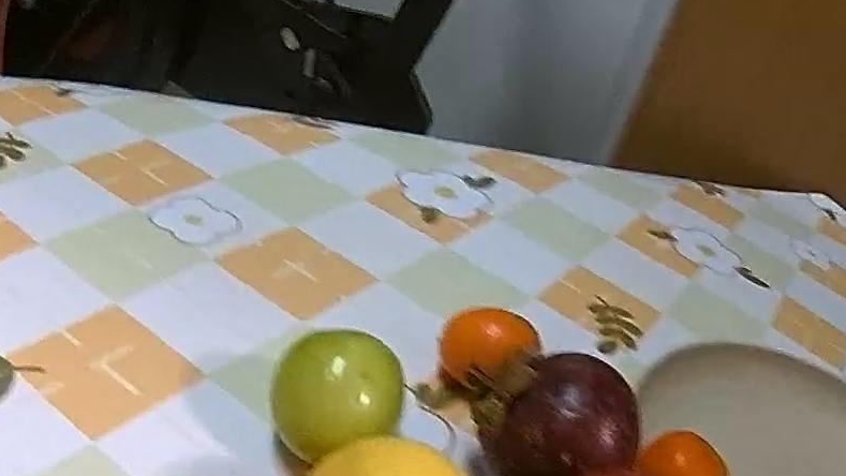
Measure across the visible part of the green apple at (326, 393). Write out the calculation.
True size ≈ 4.7 cm
Endpoints: (271, 416), (401, 364)
Size in the image = √((401 − 271)² + (416 − 364)²) = 140 px
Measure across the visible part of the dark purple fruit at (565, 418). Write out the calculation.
True size ≈ 5.6 cm
Endpoints: (485, 458), (630, 386)
Size in the image = √((630 − 485)² + (458 − 386)²) = 162 px
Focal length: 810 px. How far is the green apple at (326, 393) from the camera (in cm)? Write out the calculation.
Depth = focal length × true size ÷ size in the image = 810 × 4.7 ÷ 140 = 27.2 cm
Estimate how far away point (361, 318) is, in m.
0.352
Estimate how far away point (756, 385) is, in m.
0.364
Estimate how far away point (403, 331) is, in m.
0.353
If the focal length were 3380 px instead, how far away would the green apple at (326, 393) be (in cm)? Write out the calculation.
Depth = focal length × true size ÷ size in the image = 3380 × 4.7 ÷ 140 = 113.5 cm
